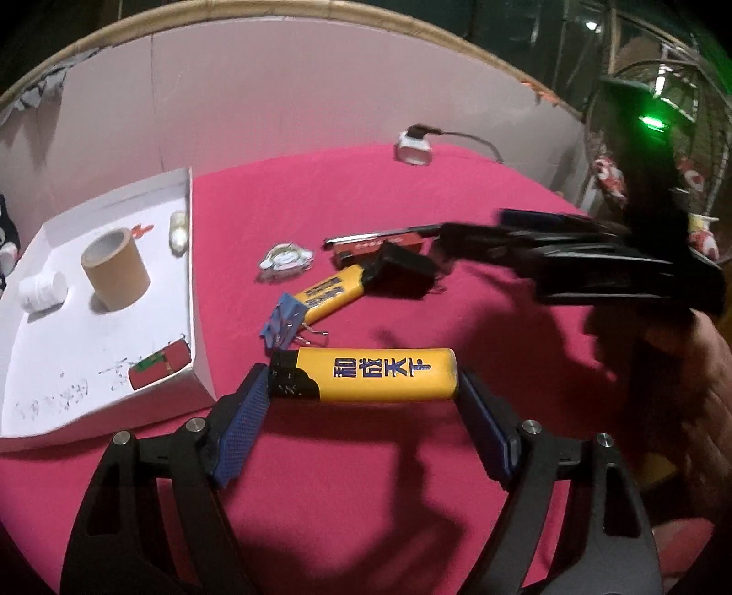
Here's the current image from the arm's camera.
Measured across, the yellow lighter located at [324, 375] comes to 21 mm.
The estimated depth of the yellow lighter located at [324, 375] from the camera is 106 mm.
